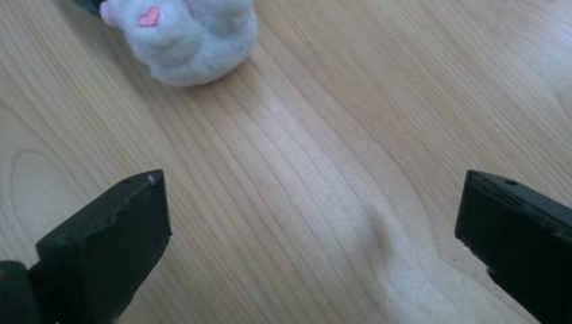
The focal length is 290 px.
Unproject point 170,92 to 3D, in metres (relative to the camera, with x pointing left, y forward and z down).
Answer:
(0.057, 0.144, -0.034)

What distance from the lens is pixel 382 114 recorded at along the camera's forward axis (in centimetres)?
14.6

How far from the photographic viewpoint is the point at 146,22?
9.8cm

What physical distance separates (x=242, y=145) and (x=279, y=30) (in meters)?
0.07

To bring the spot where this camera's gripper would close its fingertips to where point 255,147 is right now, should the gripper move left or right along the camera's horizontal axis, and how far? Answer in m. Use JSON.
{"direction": "left", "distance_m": 0.023}

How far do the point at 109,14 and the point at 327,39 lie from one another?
0.10 meters

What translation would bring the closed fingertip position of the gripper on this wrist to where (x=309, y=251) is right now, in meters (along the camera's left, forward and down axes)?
(-0.001, 0.012, 0.032)

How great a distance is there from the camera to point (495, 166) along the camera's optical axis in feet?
0.46

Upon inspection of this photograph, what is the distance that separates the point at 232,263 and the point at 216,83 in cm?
8.7

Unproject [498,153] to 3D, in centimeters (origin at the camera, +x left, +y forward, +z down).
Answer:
(-10.4, 14.2, -0.4)

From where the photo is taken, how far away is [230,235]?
12.5 cm

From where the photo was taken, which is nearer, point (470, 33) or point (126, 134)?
point (126, 134)

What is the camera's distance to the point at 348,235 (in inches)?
5.00

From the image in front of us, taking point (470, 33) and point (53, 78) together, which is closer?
point (53, 78)

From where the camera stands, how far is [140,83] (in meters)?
0.14

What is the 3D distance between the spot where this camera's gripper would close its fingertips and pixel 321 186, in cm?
2.3

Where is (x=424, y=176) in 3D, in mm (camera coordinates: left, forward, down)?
(-65, 137, 7)

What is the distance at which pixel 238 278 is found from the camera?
0.393 feet

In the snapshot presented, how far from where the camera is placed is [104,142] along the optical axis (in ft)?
0.44

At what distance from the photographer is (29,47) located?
0.15 m

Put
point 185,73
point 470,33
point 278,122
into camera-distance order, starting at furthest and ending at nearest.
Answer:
point 470,33 → point 278,122 → point 185,73

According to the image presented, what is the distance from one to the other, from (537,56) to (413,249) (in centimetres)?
13.3

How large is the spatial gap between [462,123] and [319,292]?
10.8cm

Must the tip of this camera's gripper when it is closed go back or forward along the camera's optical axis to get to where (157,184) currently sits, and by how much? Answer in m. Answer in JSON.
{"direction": "back", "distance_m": 0.034}

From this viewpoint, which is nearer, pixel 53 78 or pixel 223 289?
pixel 223 289

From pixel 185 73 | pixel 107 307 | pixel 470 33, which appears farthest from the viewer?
pixel 470 33

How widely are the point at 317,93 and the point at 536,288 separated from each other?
4.38 inches
